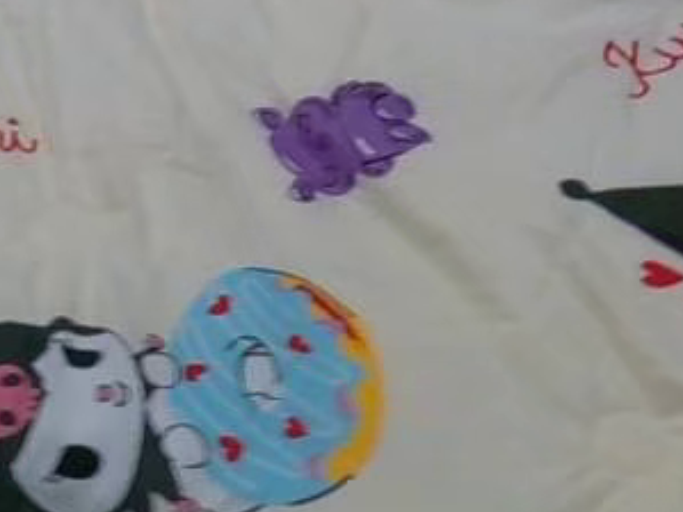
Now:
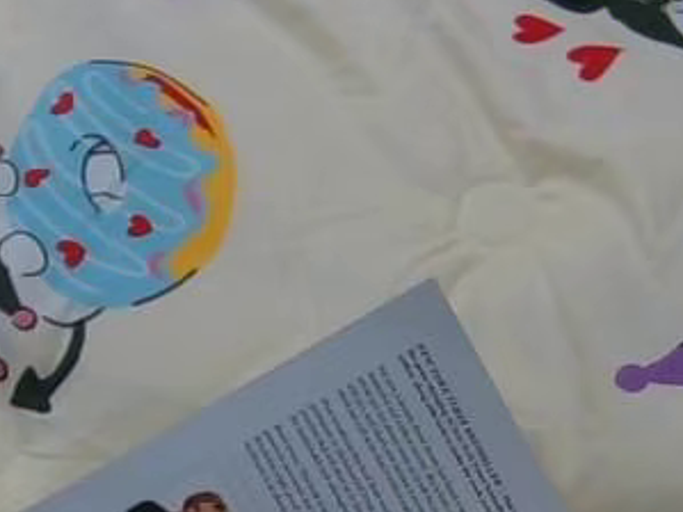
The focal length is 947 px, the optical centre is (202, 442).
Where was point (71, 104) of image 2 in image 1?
[228, 305]
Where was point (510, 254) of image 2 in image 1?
[652, 486]
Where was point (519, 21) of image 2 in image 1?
[646, 266]
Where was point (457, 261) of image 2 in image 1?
[599, 485]
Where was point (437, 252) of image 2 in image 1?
[580, 477]
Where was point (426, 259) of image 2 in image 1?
[569, 483]
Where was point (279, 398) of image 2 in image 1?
out of view
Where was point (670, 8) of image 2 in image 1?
out of view
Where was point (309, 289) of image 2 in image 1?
[458, 502]
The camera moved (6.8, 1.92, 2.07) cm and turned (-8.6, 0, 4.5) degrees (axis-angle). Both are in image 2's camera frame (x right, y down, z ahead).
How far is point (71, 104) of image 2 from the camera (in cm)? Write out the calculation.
Match in image 1: (228, 305)
Lens distortion: small
With the camera's turn undone = (228, 305) rotated by (8.6, 0, -4.5) degrees = (212, 154)
Disparity in x = 212 - 71 = 141 px
Pixels from centre = 212 - 202 = 10 px
Depth = (focal length × move right - pixels from centre × move ahead) / disparity = (947 × 6.8 - 10 × 2.07) / 141 = (6439.6 - 20.7) / 141 = 6418.9 / 141 = 45.5 cm
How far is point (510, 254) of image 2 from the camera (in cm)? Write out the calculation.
Match in image 1: (652, 486)
Lens distortion: small
With the camera's turn undone = (652, 486) rotated by (8.6, 0, -4.5) degrees = (652, 308)
Disparity in x = 652 - 510 = 142 px
Pixels from centre = 652 - 202 = 450 px
Depth = (focal length × move right - pixels from centre × move ahead) / disparity = (947 × 6.8 - 450 × 2.07) / 142 = (6439.6 - 931.5) / 142 = 5508.1 / 142 = 38.8 cm
